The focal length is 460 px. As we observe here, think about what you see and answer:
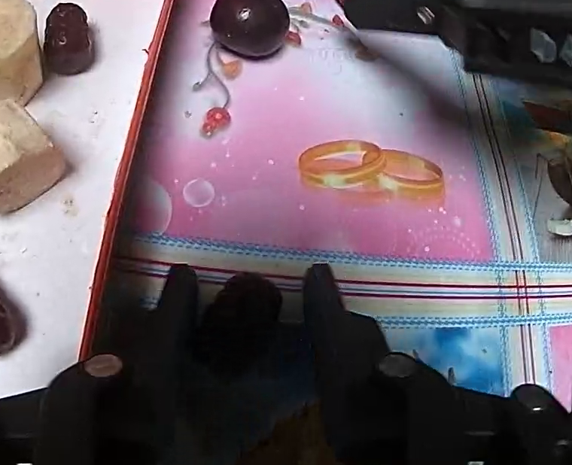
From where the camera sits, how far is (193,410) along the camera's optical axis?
0.118 meters

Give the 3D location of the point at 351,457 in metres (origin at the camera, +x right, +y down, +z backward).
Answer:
(0.012, 0.040, -0.074)

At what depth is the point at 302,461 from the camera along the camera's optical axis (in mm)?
118

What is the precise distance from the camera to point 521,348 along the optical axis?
0.471 ft

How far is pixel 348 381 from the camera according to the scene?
8.4 centimetres

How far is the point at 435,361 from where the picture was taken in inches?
5.39

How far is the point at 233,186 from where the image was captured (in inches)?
5.77

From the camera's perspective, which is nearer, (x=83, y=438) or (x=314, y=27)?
(x=83, y=438)

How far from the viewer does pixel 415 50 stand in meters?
0.190

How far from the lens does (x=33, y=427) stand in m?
0.070

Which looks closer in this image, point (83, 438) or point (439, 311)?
point (83, 438)

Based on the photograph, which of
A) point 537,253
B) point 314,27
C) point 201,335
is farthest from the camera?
point 314,27

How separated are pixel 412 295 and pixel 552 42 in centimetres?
8.6

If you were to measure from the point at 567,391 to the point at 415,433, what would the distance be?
0.362 ft

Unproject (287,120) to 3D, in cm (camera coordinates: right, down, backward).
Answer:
(0.1, -4.0, -16.1)

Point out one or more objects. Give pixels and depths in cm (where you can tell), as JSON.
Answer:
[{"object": "date", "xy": [241, 305], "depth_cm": 12.6}, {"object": "tray", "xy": [151, 41]}]

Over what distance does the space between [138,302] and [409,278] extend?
84 millimetres

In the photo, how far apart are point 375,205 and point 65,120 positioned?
10.8 cm
